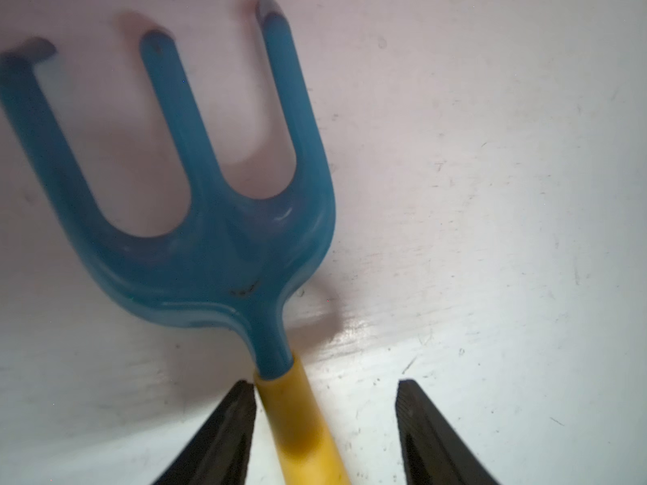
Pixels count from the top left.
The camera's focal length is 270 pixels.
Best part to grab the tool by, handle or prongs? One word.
Handle
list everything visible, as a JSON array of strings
["blue three-pronged fork with yellow handle", "scuffed white surface", "two dark gripper fingertips"]
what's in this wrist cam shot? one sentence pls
A toy-like garden fork with three blue prongs and a yellow handle lies on a scuffed white surface, with two dark gripper fingertips at the bottom edge.
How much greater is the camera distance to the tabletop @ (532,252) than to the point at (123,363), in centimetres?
4.9 cm.
